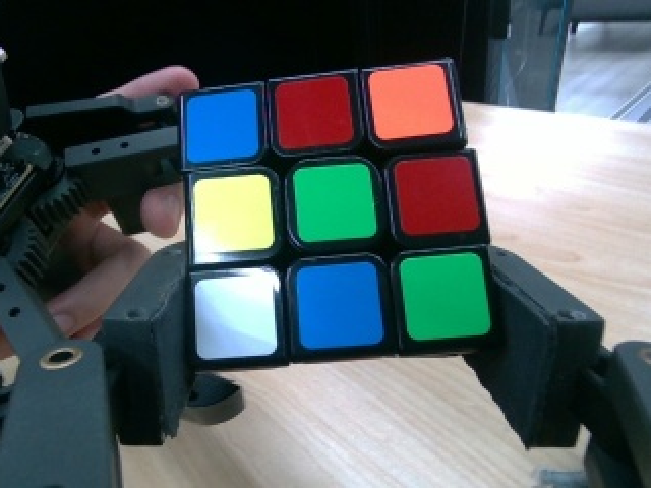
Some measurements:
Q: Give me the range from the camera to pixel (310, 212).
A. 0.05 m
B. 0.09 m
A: B. 0.09 m
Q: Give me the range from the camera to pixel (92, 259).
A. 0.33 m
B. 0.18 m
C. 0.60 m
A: B. 0.18 m
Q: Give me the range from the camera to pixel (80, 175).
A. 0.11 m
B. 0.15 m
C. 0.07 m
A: B. 0.15 m
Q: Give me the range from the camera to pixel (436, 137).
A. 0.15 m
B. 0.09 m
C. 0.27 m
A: B. 0.09 m
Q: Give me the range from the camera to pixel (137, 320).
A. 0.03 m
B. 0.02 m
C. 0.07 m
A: C. 0.07 m
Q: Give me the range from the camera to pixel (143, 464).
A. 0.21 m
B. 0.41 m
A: A. 0.21 m
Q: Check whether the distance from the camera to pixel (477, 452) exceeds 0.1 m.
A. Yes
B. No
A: A. Yes
